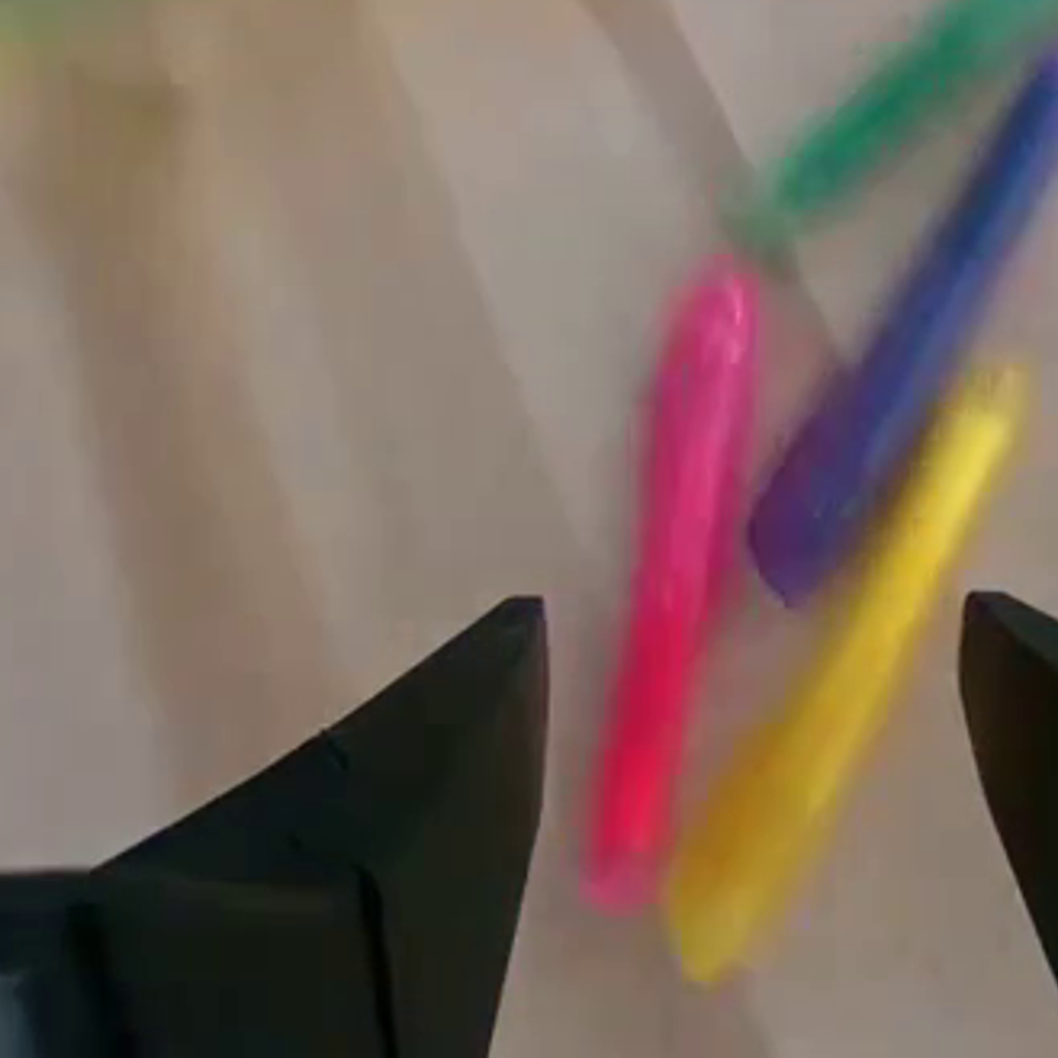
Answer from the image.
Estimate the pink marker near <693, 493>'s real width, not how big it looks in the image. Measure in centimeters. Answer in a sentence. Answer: A grasp on the pink marker near <693, 493> requires a jaw opening of about 1.1 cm.
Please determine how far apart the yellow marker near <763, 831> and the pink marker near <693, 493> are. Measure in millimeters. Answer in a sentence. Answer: In the real scene, the yellow marker near <763, 831> and the pink marker near <693, 493> are separated by 47 mm, point to point.
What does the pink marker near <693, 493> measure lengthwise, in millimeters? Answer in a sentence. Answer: Tip to tip, the pink marker near <693, 493> measures about 96 mm.
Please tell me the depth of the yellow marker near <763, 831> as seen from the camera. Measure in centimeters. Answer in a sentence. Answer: The yellow marker near <763, 831> lies at roughly 13.6 cm from the camera.
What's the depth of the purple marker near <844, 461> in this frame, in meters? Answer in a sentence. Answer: The distance between the lens and the purple marker near <844, 461> is 0.146 m.
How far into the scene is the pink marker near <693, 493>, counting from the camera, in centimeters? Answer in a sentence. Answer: In camera coordinates, the pink marker near <693, 493> has a depth of 15.0 cm.
